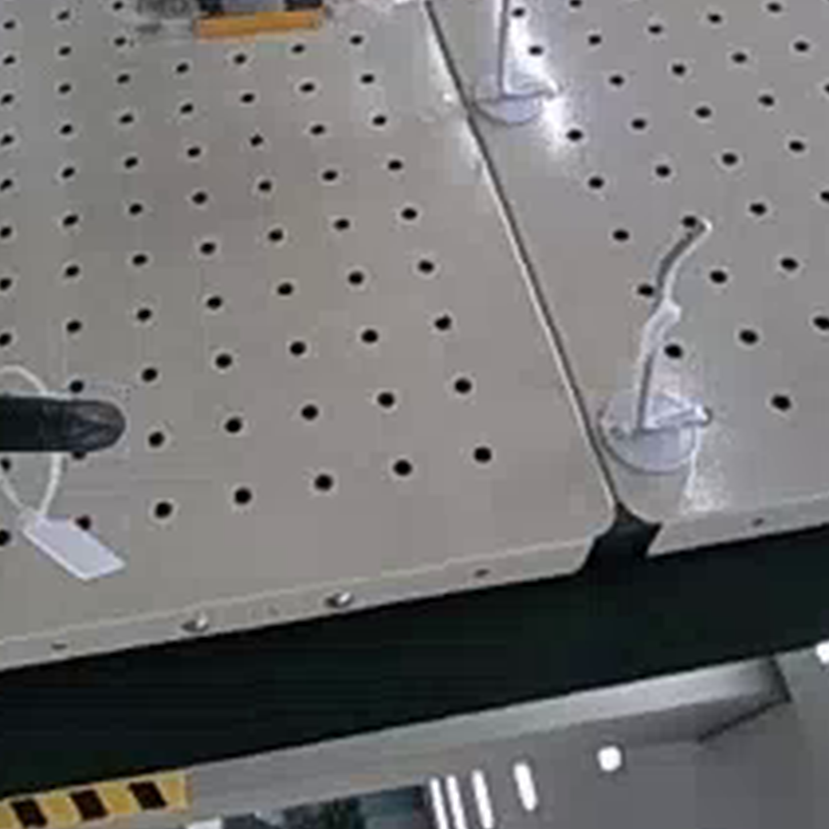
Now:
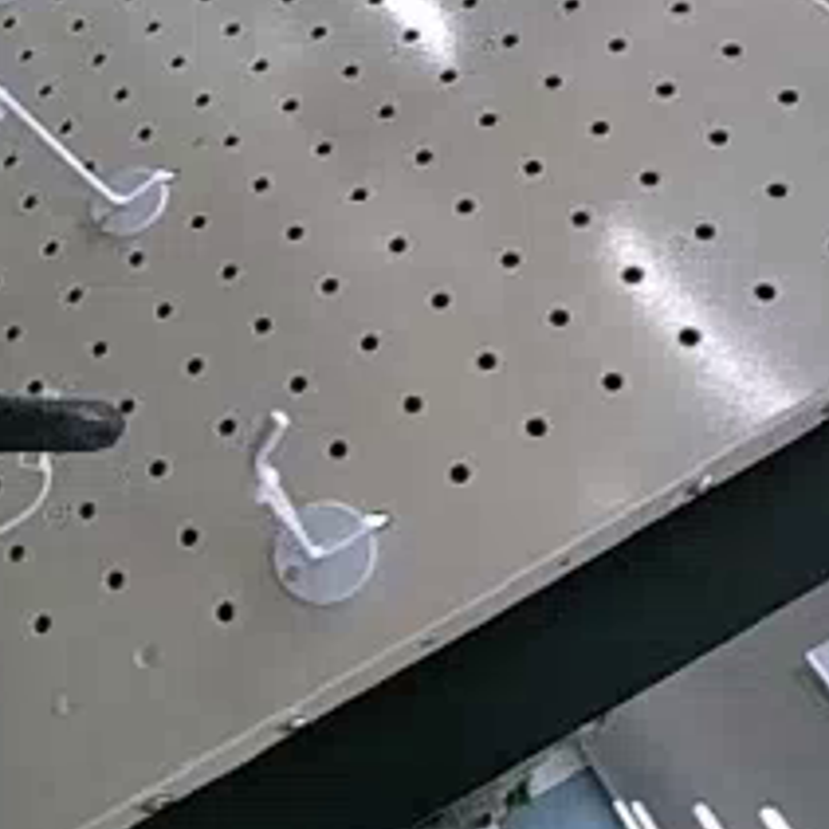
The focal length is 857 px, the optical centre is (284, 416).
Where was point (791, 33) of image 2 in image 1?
[477, 269]
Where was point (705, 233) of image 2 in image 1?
[312, 413]
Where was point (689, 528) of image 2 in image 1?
[186, 659]
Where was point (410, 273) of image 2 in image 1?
[70, 353]
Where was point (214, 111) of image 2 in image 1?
[8, 154]
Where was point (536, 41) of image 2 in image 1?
[283, 195]
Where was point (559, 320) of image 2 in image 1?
[160, 440]
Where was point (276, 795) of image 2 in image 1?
out of view
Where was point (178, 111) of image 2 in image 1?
out of view
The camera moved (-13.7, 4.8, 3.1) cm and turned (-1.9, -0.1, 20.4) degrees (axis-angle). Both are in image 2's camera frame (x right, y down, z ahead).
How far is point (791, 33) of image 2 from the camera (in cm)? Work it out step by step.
Same point in image 1: (477, 269)
Lens distortion: small
Without the rotation = (477, 269) rotated by (1.9, 0.1, -20.4) degrees = (411, 181)
Parallax in x = 411 - 791 = -380 px
Pixels from centre = 411 - 284 = 127 px
Depth = (focal length × move right - pixels from centre × move ahead) / parallax = (857 × (-13.7) - 127 × 3.1) / (-380) = (-11740.9 - 393.7) / (-380) = -12134.6 / (-380) = 31.9 cm
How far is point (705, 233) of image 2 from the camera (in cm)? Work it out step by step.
Same point in image 1: (312, 413)
Lens distortion: small
Without the rotation = (312, 413) rotated by (1.9, 0.1, -20.4) degrees = (306, 375)
Parallax in x = 306 - 705 = -399 px
Pixels from centre = 306 - 284 = 22 px
Depth = (focal length × move right - pixels from centre × move ahead) / parallax = (857 × (-13.7) - 22 × 3.1) / (-399) = (-11740.9 - 68.2) / (-399) = -11809.1 / (-399) = 29.6 cm
